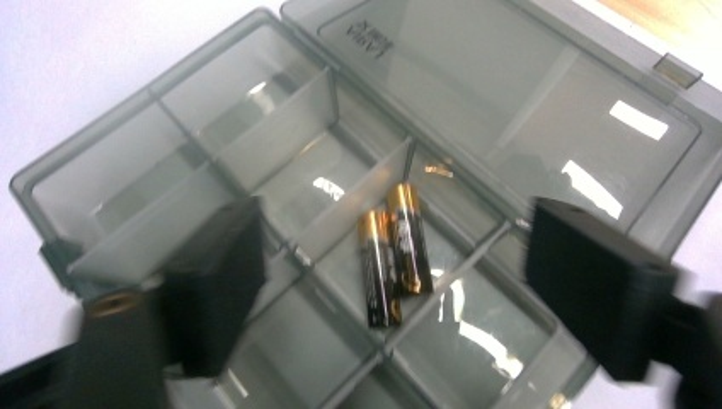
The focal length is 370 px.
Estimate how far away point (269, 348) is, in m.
0.157
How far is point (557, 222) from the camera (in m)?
0.082
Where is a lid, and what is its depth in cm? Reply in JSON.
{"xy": [537, 118], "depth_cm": 18.8}
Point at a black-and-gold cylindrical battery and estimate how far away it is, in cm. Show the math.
Position in the image: (402, 200)
Edge pixels: (399, 185), (417, 294)
Apparent size = √((417 - 399)² + (294 - 185)²) = 110 px
True size ≈ 4.8 cm
Depth = focal length · true size / apparent size = 370 · 4.8 / 110 = 16.1 cm
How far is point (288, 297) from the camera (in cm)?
16.3
